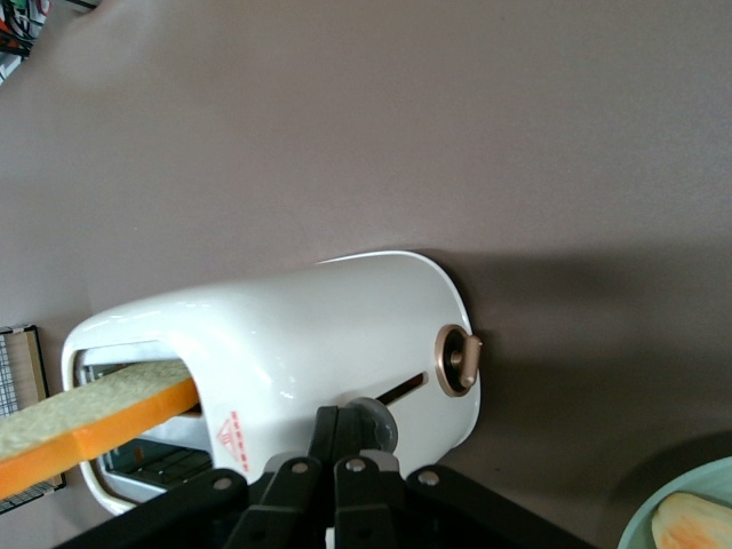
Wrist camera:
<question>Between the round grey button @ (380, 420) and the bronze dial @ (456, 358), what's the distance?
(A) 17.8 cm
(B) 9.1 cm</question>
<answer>B</answer>
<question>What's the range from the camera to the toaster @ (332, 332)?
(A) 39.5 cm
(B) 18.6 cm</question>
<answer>B</answer>
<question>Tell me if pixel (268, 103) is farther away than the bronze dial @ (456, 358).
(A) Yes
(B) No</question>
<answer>A</answer>
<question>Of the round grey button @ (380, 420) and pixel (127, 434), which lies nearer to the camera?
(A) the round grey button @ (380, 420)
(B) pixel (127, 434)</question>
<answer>A</answer>
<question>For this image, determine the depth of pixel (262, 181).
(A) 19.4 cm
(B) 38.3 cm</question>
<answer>B</answer>
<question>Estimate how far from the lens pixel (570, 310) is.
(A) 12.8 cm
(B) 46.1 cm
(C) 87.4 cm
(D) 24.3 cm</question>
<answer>D</answer>
